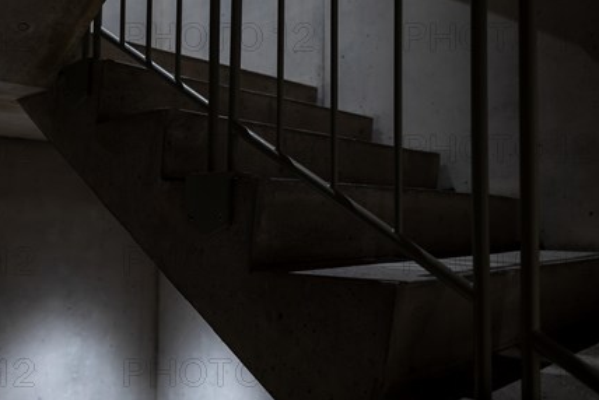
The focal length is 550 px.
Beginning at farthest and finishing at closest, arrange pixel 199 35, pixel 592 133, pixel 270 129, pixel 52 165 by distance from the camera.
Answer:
pixel 199 35, pixel 52 165, pixel 592 133, pixel 270 129

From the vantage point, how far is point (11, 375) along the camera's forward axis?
116 inches

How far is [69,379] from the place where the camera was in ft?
10.4

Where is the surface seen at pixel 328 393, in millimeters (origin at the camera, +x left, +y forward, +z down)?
(-48, 967, 335)

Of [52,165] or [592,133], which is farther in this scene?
[52,165]

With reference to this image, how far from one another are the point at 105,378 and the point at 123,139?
2453 mm

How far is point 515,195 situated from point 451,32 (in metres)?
0.74

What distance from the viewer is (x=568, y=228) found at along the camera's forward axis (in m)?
2.06

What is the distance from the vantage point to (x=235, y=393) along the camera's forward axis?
3.27 meters

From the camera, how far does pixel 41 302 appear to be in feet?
10.0

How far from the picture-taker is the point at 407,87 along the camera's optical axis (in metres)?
2.48

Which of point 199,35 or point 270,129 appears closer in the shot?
point 270,129

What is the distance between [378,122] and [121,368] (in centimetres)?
222

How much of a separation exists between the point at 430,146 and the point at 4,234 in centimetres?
227

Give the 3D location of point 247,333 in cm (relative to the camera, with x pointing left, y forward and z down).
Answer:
(11, 110, 27)

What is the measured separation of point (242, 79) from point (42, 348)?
77.1 inches

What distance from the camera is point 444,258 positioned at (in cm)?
156

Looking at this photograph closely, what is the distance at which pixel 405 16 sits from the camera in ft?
8.11

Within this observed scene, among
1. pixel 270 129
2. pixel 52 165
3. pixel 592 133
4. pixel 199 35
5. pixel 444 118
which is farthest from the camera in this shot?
pixel 199 35

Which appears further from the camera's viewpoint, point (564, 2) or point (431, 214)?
point (564, 2)

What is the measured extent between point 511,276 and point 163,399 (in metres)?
3.03

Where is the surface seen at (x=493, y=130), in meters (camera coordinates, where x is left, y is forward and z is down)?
(-0.76, 2.23, -0.28)

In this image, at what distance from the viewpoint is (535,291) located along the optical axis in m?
0.77
